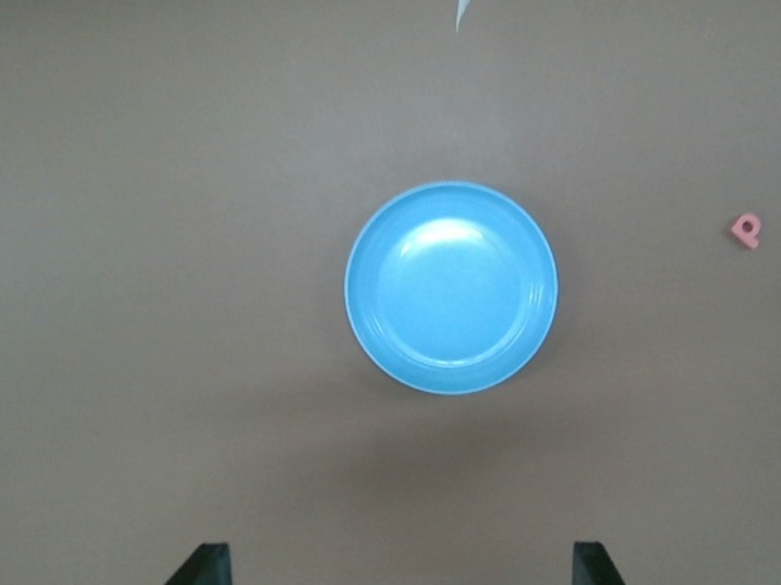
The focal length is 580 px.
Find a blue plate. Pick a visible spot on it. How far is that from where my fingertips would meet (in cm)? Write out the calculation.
Where the fingertips would meet: at (403, 554), depth ≈ 16.4 cm
Blue plate: at (452, 288), depth ≈ 55.4 cm
Forward = object depth − fingertip depth = 55.4 − 16.4 = 39.0 cm
Right of the fingertips ≈ 2.2 cm
Down from the fingertips ≈ -10.8 cm
Straight-line distance = √(forward² + right² + down²) = √(39.0² + 2.2² + (-10.8)²) = 40.5 cm
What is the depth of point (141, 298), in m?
0.55
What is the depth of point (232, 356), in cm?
56.3
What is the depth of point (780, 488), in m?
0.61
